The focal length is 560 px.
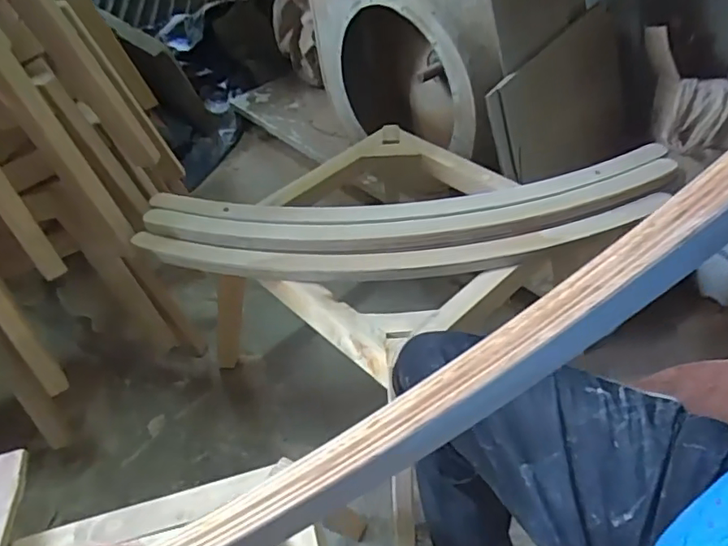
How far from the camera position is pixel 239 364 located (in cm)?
122.7

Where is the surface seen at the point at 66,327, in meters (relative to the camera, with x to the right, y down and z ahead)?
(-0.750, 0.138, 1.422)

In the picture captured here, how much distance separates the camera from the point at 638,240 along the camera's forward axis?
31.2 centimetres

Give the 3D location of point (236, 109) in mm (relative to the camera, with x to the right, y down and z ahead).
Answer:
(-434, -556, 1916)

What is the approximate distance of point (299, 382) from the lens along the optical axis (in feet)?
3.911

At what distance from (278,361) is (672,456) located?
2.831ft

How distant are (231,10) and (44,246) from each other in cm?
148.3

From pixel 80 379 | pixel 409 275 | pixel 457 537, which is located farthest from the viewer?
pixel 80 379

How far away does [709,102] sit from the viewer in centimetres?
124.2

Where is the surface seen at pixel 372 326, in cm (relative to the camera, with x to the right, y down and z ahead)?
(1.2, 7.7, 82.1)

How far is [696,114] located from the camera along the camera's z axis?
1.262 meters

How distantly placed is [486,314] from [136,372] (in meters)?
0.821

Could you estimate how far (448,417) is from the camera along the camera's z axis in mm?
330

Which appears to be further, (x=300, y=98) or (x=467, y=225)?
(x=300, y=98)

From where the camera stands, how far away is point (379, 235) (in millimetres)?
880

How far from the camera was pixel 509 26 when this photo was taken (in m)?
1.183

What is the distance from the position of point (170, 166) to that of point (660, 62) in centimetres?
113.3

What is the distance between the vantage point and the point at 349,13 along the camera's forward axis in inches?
50.48

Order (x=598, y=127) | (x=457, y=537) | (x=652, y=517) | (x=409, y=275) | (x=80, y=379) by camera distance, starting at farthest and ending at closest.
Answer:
1. (x=598, y=127)
2. (x=80, y=379)
3. (x=409, y=275)
4. (x=457, y=537)
5. (x=652, y=517)

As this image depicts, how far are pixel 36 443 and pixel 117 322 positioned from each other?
0.304 m

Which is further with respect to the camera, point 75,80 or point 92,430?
point 92,430

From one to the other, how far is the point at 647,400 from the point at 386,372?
0.339 metres

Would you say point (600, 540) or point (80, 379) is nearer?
point (600, 540)
